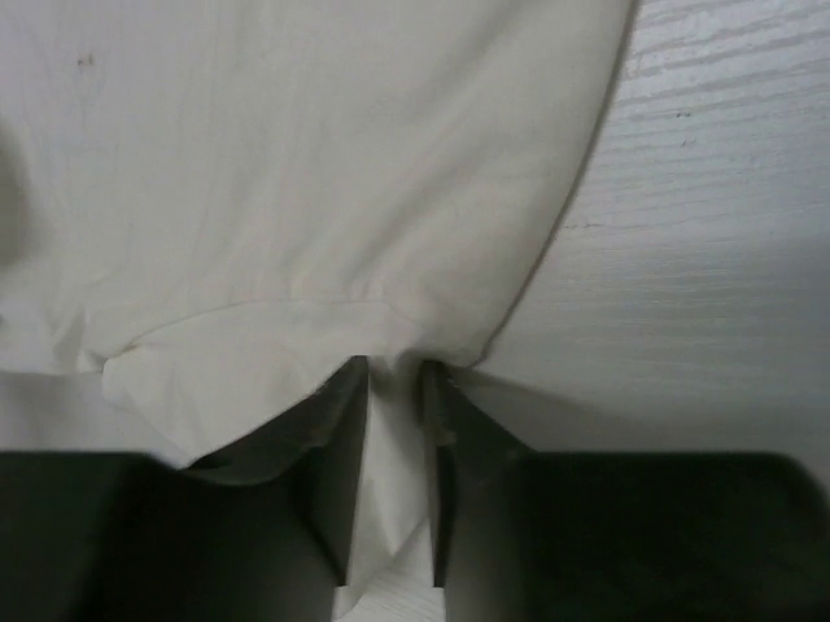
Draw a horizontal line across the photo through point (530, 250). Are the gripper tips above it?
No.
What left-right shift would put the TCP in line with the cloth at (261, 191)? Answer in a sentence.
Seen from the wrist camera, the cloth at (261, 191) is offset from the fingertips by 5.0cm left.
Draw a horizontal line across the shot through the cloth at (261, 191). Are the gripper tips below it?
Yes.
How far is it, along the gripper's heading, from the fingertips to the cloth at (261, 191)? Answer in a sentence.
Depth-wise, along the approach, the cloth at (261, 191) lies in front of the fingers by 7.1cm.
